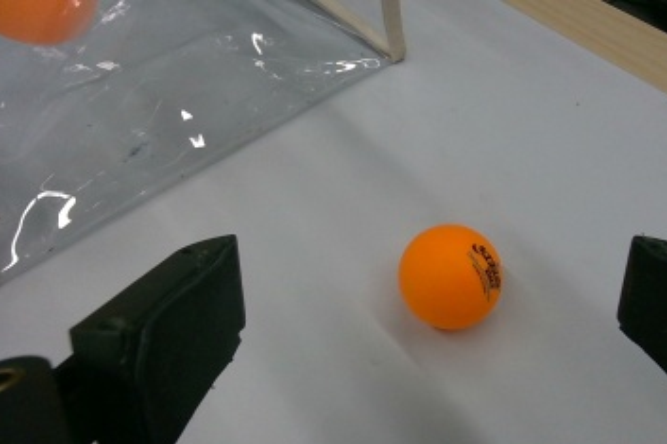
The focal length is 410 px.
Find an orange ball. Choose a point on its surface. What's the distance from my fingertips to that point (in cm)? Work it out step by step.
Where the fingertips would meet: pixel (428, 250), depth ≈ 11.2 cm
Orange ball: pixel (450, 278), depth ≈ 14.2 cm
Forward = object depth − fingertip depth = 14.2 − 11.2 = 3.0 cm
Right of the fingertips ≈ 1.0 cm
Down from the fingertips ≈ 1.2 cm
Straight-line distance = √(forward² + right² + down²) = √(3.0² + 1.0² + 1.2²) = 3.4 cm
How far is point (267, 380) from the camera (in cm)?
15.6
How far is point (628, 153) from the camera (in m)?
0.221
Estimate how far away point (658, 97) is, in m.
0.246
